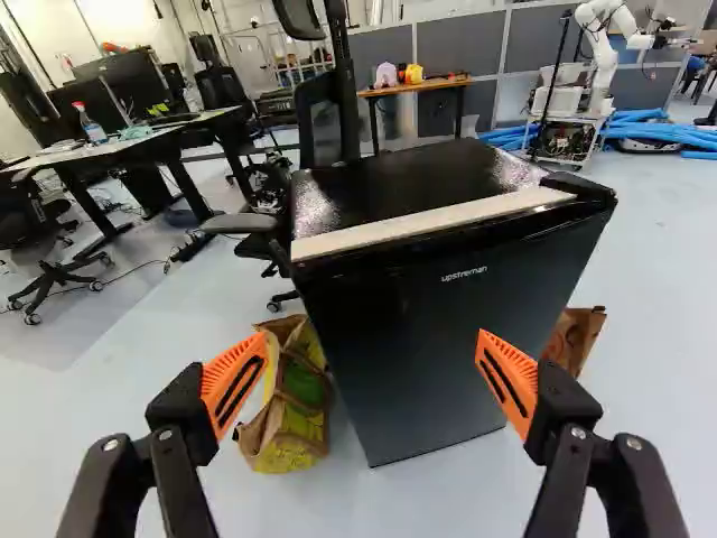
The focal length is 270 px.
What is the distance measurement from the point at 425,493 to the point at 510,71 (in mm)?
3419

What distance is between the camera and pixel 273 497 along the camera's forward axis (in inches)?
31.12

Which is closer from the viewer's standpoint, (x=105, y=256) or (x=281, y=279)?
(x=281, y=279)

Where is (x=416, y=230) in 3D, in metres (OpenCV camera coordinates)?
(0.063, -0.070, 0.365)

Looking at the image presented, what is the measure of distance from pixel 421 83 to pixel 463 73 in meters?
0.479

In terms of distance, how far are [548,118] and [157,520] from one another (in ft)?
10.650

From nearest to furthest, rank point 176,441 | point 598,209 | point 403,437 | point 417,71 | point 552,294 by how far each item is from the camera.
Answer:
point 176,441, point 598,209, point 552,294, point 403,437, point 417,71

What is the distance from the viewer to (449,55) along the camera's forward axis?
2.470 m

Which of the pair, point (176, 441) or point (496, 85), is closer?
point (176, 441)

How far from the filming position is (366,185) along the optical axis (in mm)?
504

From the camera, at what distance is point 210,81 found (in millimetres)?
1918

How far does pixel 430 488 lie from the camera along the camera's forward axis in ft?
2.508

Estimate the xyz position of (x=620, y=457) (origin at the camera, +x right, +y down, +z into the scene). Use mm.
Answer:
(93, 66, 96)

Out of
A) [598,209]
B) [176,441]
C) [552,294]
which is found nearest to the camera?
[176,441]

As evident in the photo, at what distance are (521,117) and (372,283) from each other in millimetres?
3422

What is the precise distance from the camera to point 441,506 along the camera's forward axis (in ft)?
2.400

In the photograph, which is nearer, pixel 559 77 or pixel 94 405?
pixel 94 405

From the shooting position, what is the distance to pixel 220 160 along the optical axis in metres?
3.933

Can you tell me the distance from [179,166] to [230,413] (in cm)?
204.9

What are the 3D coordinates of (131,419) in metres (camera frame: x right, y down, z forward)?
(-0.943, 0.545, 1.029)

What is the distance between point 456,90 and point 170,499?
10.641 feet

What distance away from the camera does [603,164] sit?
2.291 metres

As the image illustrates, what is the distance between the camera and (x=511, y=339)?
0.523 metres
